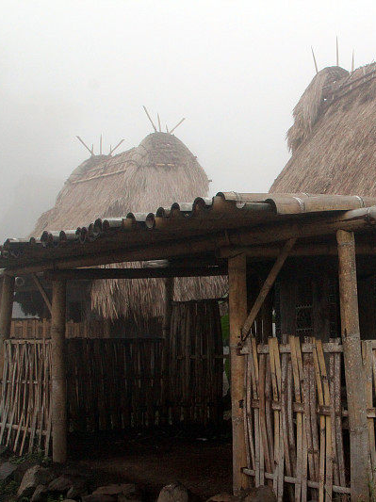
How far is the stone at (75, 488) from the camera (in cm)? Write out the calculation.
Endpoints: (64, 494), (85, 494)
Physical span ≈ 19.9 cm
Apparent span = 85 - 64 = 21 px
Focal length ≈ 670 px
Depth = focal length · physical span / apparent span = 670 · 19.9 / 21 = 634.9 cm
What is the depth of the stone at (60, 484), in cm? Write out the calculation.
Endpoints: (47, 486), (70, 486)
Physical span ≈ 22.0 cm
Apparent span = 70 - 47 = 23 px
Depth = focal length · physical span / apparent span = 670 · 22.0 / 23 = 640.9 cm
